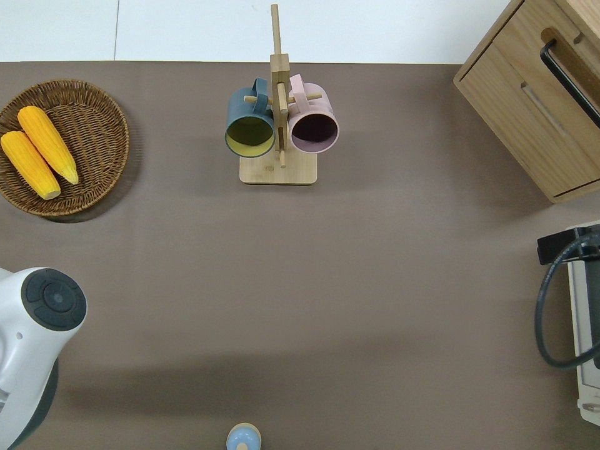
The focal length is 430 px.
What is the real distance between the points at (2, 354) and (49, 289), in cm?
6.7
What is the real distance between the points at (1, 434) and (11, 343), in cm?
7.7
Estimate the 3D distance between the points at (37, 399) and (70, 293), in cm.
10.1
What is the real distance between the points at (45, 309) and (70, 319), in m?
0.027
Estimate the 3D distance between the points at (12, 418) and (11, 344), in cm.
6.5
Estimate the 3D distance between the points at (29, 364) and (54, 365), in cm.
4.7
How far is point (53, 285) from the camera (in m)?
0.431
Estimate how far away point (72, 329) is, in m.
0.430
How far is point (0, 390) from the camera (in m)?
0.384
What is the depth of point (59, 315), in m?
0.419
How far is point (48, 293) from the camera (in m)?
0.422
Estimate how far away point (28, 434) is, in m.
0.408
